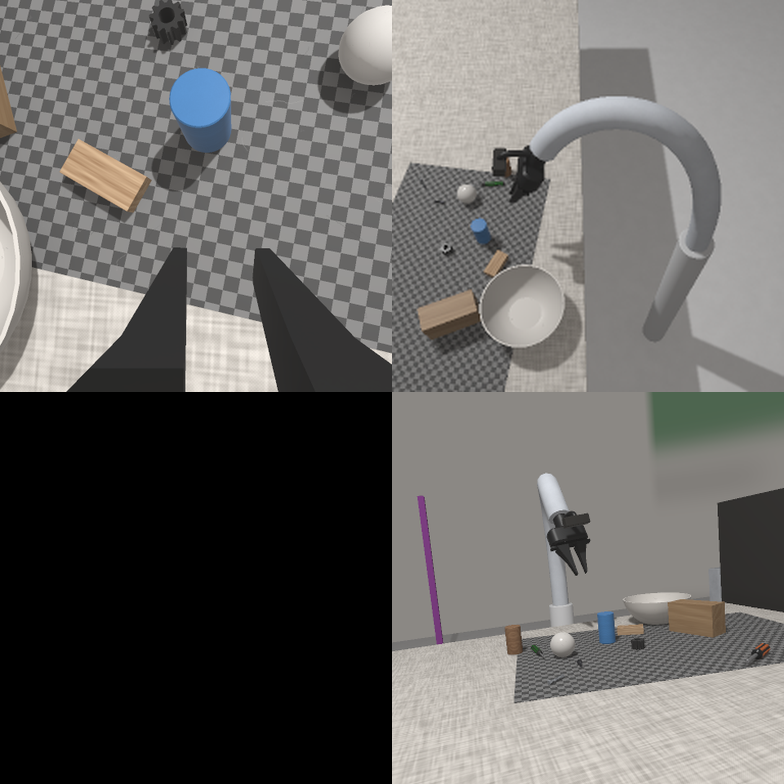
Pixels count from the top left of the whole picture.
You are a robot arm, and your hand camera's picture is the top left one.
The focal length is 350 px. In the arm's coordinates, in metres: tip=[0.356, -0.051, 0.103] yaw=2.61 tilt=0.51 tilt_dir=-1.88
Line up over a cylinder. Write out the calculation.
Cylinder: pixel (202, 109)
Spot straight below the gripper: (227, 246)
Error right in the image ≈ -0.013 m
Error up in the image ≈ 0.086 m
Image right, in the arm's axes = (cos(yaw), sin(yaw)) = (cos(2.61), sin(2.61)) = (-0.862, 0.507)
Image up, in the arm's axes = (-sin(yaw), cos(yaw)) = (-0.507, -0.862)
Move = error right × image right + error up × image up = -0.013 × (-0.862, 0.507) + 0.086 × (-0.507, -0.862) = (-0.032, -0.081) m
Target = tip + move = (0.356, -0.051) + (-0.032, -0.081) = (0.324, -0.132) m
Length of the move = √((-0.032)² + (-0.081)²) = 0.087 m
Lined up before moving (within 0.02 m)? 0.087 ≥ 0.02, so no
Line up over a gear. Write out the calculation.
Gear: pixel (167, 15)
Spot straight below the gripper: (227, 246)
Error right in the image ≈ -0.048 m
Error up in the image ≈ 0.189 m
Image right, in the arm's axes = (cos(yaw), sin(yaw)) = (cos(2.61), sin(2.61)) = (-0.862, 0.507)
Image up, in the arm's axes = (-sin(yaw), cos(yaw)) = (-0.507, -0.862)
Move = error right × image right + error up × image up = -0.048 × (-0.862, 0.507) + 0.189 × (-0.507, -0.862) = (-0.054, -0.187) m
Target = tip + move = (0.356, -0.051) + (-0.054, -0.187) = (0.302, -0.238) m
Length of the move = √((-0.054)² + (-0.187)²) = 0.195 m
Lined up before moving (within 0.02 m)? 0.195 ≥ 0.02, so no
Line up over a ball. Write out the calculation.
Ball: pixel (380, 45)
Spot straight below the gripper: (227, 246)
Error right in the image ≈ 0.098 m
Error up in the image ≈ 0.131 m
Image right, in the arm's axes = (cos(yaw), sin(yaw)) = (cos(2.61), sin(2.61)) = (-0.862, 0.507)
Image up, in the arm's axes = (-sin(yaw), cos(yaw)) = (-0.507, -0.862)
Move = error right × image right + error up × image up = 0.098 × (-0.862, 0.507) + 0.131 × (-0.507, -0.862) = (-0.151, -0.063) m
Target = tip + move = (0.356, -0.051) + (-0.151, -0.063) = (0.205, -0.114) m
Length of the move = √((-0.151)² + (-0.063)²) = 0.164 m
Lined up before moving (within 0.02 m)? 0.164 ≥ 0.02, so no
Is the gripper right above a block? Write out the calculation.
Block: pixel (105, 176)
Spot straight below the gripper: (227, 246)
Error right in the image ≈ -0.094 m
Error up in the image ≈ 0.053 m
Image right, in the arm's axes = (cos(yaw), sin(yaw)) = (cos(2.61), sin(2.61)) = (-0.862, 0.507)
Image up, in the arm's axes = (-sin(yaw), cos(yaw)) = (-0.507, -0.862)
Move = error right × image right + error up × image up = -0.094 × (-0.862, 0.507) + 0.053 × (-0.507, -0.862) = (0.054, -0.093) m
Target = tip + move = (0.356, -0.051) + (0.054, -0.093) = (0.410, -0.144) m
Length of the move = √(0.054² + (-0.093)²) = 0.108 m
Lined up (within 0.02 m)? 0.108 ≥ 0.02, so no
